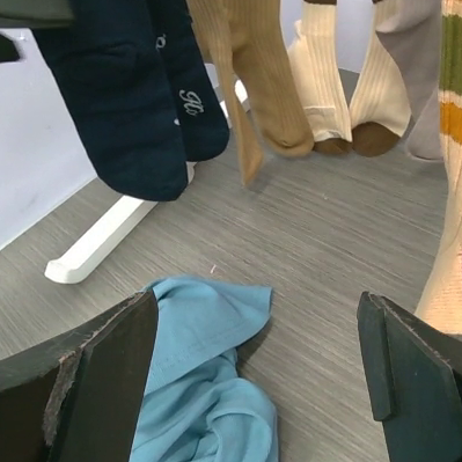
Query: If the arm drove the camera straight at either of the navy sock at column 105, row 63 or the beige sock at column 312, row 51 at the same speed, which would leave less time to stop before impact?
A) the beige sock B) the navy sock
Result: B)
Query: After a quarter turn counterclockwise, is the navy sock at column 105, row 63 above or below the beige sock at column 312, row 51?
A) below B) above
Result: A)
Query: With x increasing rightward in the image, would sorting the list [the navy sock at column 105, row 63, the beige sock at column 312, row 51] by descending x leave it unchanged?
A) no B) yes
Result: A)
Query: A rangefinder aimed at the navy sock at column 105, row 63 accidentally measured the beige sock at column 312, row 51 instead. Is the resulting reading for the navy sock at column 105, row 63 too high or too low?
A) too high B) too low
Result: A)
